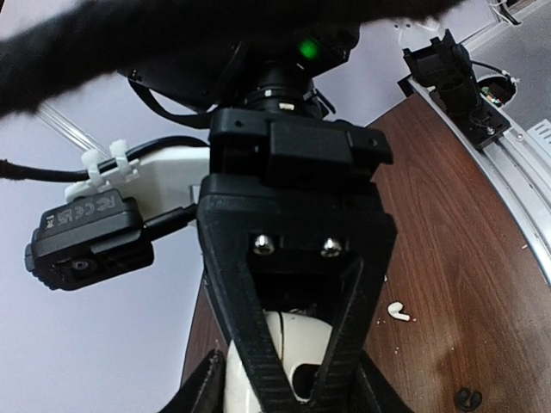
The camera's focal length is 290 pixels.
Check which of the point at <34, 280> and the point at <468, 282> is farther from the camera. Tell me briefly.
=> The point at <34, 280> is the farther one.
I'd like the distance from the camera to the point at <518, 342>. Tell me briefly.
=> It's 19.7 cm away.
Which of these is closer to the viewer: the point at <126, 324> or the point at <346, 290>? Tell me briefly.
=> The point at <346, 290> is in front.
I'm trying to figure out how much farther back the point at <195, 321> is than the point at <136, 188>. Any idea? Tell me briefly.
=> 56.7 cm farther.
